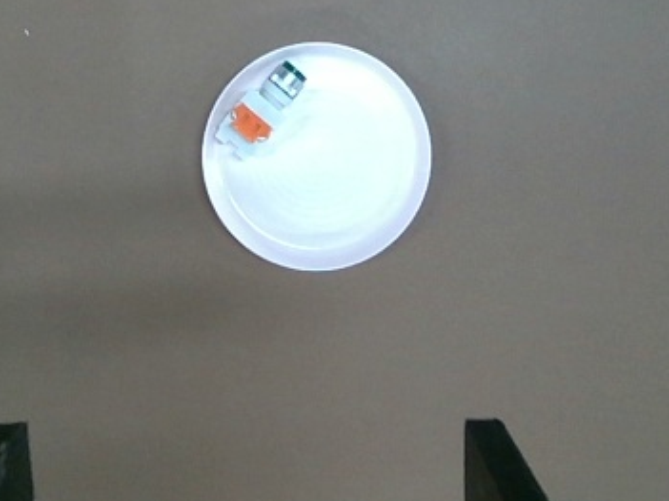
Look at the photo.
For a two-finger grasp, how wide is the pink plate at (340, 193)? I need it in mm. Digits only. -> 187
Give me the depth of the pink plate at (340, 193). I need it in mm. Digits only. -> 612
